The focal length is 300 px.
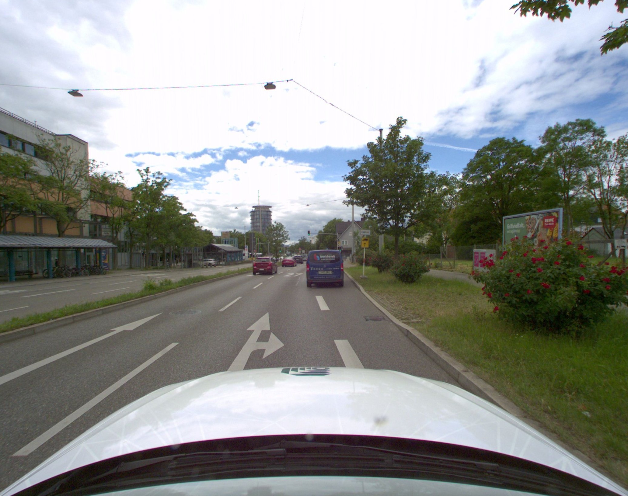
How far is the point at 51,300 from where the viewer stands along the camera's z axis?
11.4 meters

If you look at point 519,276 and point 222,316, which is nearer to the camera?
point 519,276

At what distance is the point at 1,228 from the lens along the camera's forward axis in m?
29.4

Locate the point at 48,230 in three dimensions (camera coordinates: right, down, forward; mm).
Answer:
(-32993, -2092, 35167)

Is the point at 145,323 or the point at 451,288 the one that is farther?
the point at 451,288

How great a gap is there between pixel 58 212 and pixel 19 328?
25.8m

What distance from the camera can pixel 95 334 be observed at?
5590mm

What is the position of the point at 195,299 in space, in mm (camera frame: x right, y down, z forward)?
(-4352, 1836, 10536)

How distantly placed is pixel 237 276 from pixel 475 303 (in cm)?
1810

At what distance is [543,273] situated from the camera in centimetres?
485

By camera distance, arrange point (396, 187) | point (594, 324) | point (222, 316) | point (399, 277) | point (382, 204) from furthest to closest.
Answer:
point (396, 187) > point (382, 204) > point (399, 277) > point (222, 316) > point (594, 324)

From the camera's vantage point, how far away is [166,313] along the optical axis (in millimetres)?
7822

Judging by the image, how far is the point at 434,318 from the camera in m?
6.58

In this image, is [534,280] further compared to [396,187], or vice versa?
[396,187]

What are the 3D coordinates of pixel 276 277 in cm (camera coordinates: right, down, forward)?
(-284, 213, 2157)

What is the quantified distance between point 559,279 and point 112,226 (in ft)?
159

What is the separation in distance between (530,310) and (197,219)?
59.4 metres

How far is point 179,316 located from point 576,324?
8.19 meters

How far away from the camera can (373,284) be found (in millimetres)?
13775

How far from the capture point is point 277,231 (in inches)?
2076

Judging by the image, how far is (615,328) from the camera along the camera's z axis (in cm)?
461

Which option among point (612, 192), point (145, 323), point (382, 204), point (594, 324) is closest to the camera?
point (594, 324)

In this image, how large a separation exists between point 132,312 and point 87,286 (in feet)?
45.3
